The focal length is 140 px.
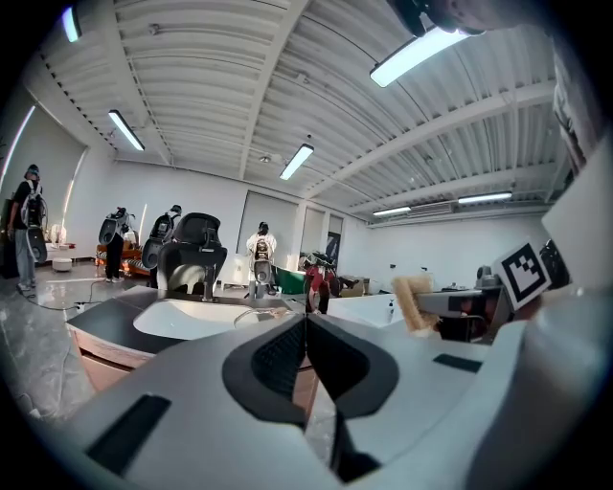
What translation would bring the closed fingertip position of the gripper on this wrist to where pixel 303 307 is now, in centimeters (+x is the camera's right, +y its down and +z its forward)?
(-7.2, 118.9, 251.5)

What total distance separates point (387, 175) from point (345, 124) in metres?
1.55

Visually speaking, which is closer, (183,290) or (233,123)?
(183,290)

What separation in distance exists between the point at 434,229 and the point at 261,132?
4870 millimetres

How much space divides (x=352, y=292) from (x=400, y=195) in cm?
270.2

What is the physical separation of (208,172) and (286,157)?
2.08 meters

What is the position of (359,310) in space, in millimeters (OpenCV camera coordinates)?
(520, 664, 1293)

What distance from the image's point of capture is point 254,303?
26.97 inches

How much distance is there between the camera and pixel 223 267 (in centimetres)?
284.7

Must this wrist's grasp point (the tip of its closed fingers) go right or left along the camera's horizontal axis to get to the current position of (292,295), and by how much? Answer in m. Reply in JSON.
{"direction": "left", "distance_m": 0.338}

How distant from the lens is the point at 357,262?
5013 millimetres

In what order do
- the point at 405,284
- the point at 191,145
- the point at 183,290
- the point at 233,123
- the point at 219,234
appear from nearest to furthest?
the point at 405,284
the point at 183,290
the point at 233,123
the point at 191,145
the point at 219,234

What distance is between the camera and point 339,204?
465.0 cm

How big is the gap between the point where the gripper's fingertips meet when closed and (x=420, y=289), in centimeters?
17.2

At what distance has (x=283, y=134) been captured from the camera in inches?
79.86

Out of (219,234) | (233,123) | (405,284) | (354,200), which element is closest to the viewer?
(405,284)

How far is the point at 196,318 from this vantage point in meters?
0.48

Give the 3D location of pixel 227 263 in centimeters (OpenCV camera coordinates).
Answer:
(-170.7, 45.0, 288.3)

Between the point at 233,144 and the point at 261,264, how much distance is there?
2.28 m

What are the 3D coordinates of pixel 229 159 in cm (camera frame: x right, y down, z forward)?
(-175.1, -190.6, 279.1)

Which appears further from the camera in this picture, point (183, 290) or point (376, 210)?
point (376, 210)

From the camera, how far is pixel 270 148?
2.42m

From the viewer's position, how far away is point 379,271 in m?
4.80

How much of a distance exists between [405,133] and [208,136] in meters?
3.29

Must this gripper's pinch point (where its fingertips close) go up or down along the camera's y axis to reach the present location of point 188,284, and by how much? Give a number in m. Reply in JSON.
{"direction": "down", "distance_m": 0.206}

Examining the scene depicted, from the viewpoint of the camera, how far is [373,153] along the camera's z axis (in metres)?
2.08

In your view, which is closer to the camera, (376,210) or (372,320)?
(372,320)
